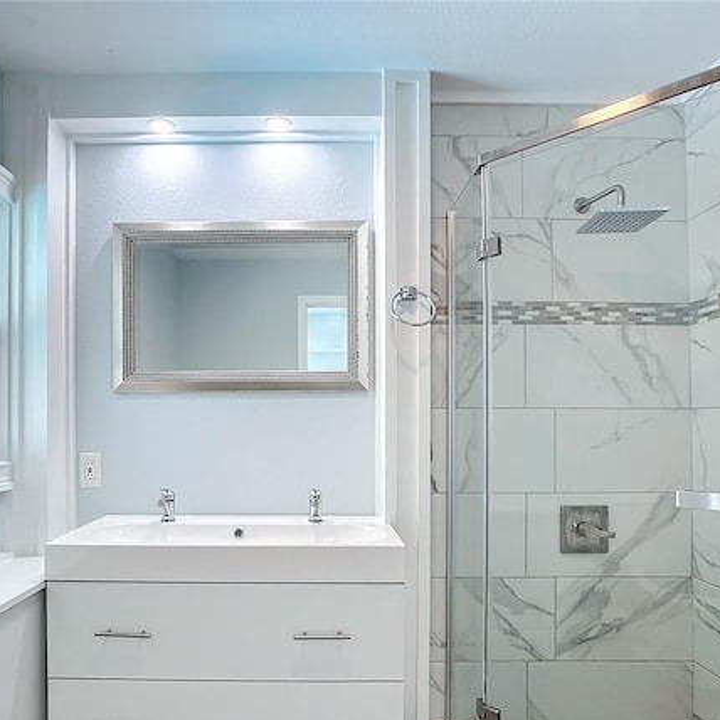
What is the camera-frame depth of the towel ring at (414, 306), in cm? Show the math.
Edge pixels: (389, 307), (438, 307)
Actual size across the line of sight ≈ 16.0 cm
Size in the image = 438 - 389 = 49 px
Focal length ≈ 630 px
Depth = focal length × actual size / size in the image = 630 × 16.0 / 49 = 205.7 cm
